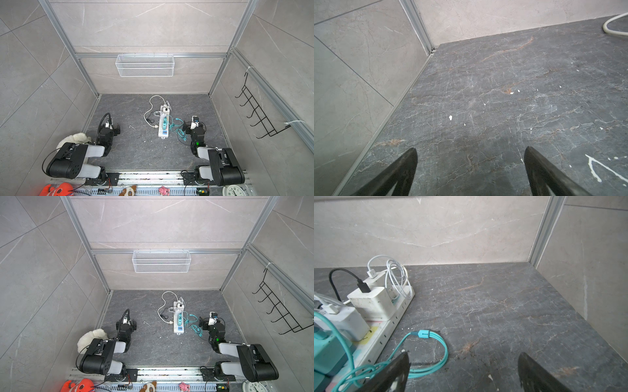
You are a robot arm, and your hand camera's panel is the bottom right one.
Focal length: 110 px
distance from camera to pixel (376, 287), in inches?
Roughly 8.1 inches
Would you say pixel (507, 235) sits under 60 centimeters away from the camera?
Yes
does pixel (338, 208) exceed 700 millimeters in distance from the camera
No
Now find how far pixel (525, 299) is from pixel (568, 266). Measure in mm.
Roughly 187 millimeters
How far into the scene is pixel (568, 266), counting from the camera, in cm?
Roughly 33.8 centimeters
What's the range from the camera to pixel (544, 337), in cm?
Roughly 21.6 centimeters
